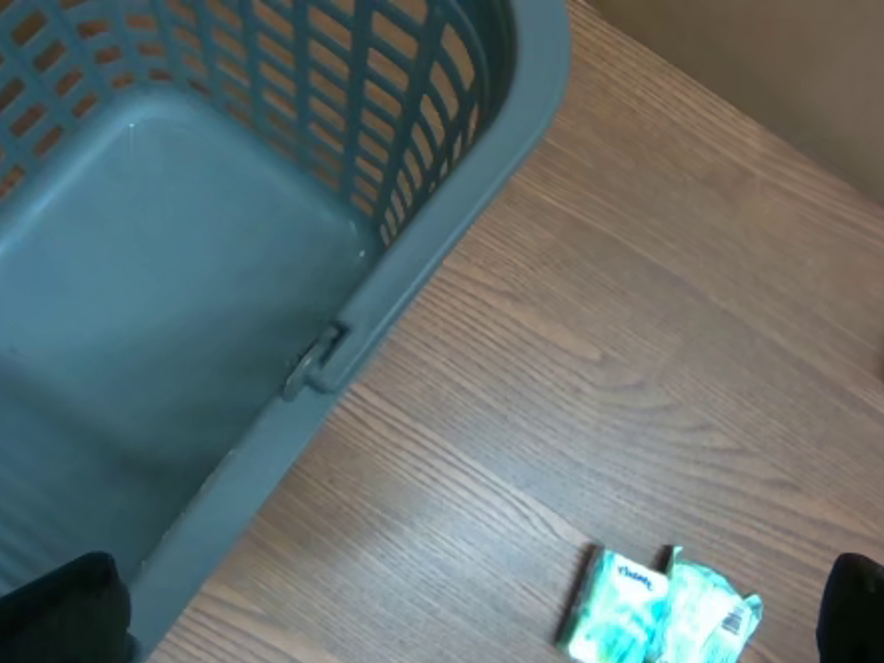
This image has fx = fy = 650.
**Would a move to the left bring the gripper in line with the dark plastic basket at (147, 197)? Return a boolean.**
true

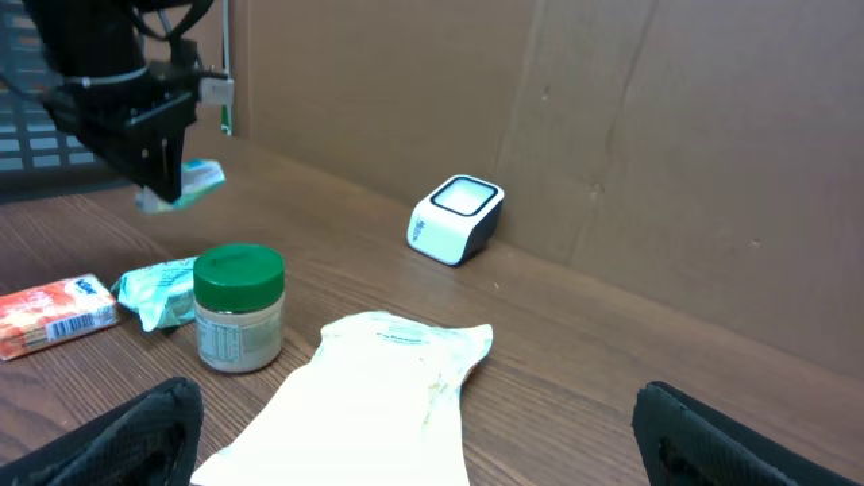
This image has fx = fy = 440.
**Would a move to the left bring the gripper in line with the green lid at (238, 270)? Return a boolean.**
true

